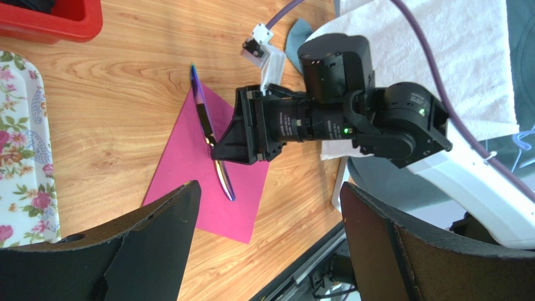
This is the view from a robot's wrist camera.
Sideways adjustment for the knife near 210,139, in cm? The sideways correction needed to align the end effector with the knife near 210,139 is 9.2 centimetres to the left.
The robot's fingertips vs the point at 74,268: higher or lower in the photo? The robot's fingertips are higher in the photo.
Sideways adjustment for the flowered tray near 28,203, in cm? The sideways correction needed to align the end effector with the flowered tray near 28,203 is 22.2 centimetres to the left.
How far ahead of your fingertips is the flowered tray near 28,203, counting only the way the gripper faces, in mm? Along where the gripper points, the separation between its tips and the flowered tray near 28,203 is 39 millimetres.
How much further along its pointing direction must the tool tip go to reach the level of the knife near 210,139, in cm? Measured along the approach axis, the fingertips are short of the knife near 210,139 by 19.6 centimetres.
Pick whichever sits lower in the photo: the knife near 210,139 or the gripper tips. In the photo, the gripper tips appear lower than the knife near 210,139.
